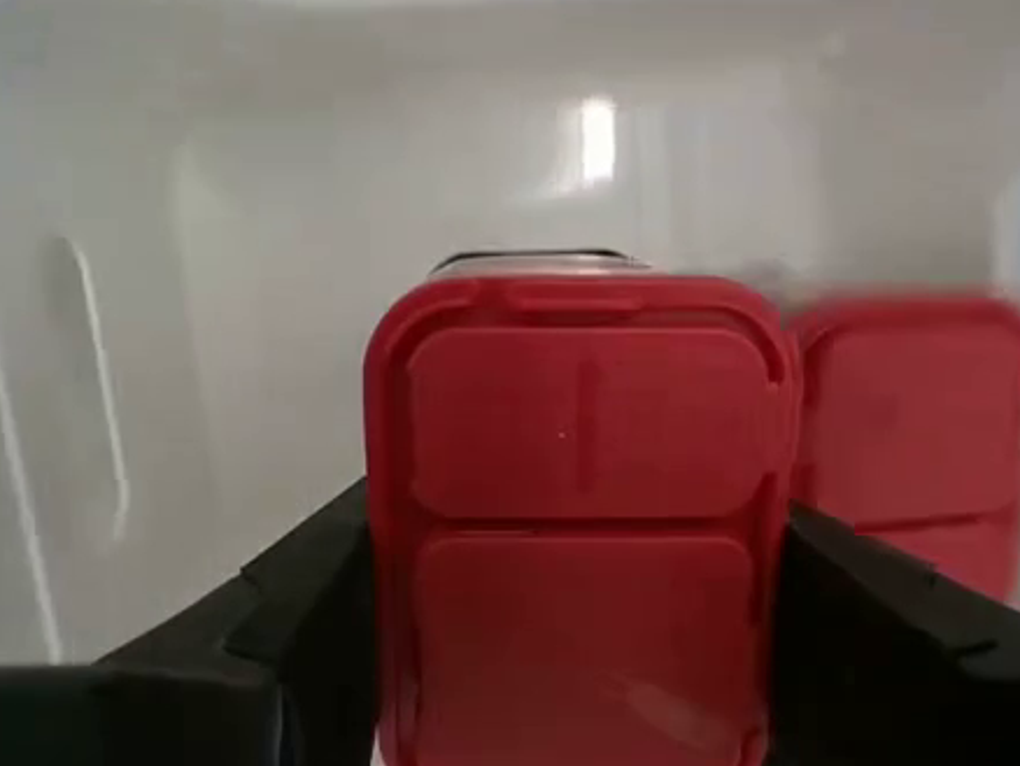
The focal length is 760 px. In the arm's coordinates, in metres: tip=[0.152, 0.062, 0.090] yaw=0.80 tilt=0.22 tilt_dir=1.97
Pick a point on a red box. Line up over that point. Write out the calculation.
Red box: pixel (581, 550)
Spot straight below the gripper: (564, 512)
Offset right in the picture ≈ -0.003 m
Offset up in the picture ≈ 0.004 m
Picture right, in the arm's axes = (cos(yaw), sin(yaw)) = (cos(0.80), sin(0.80)) = (0.697, 0.717)
Picture up, in the arm's axes = (-sin(yaw), cos(yaw)) = (-0.717, 0.697)
Move = offset right × picture right + offset up × picture up = -0.003 × (0.697, 0.717) + 0.004 × (-0.717, 0.697) = (-0.005, 0.001) m
Goal = tip + move = (0.152, 0.062) + (-0.005, 0.001) = (0.147, 0.063) m
Distance to move = √((-0.005)² + 0.001²) = 0.005 m
Lined up before moving (within 0.02 m)? 0.005 < 0.02, so yes
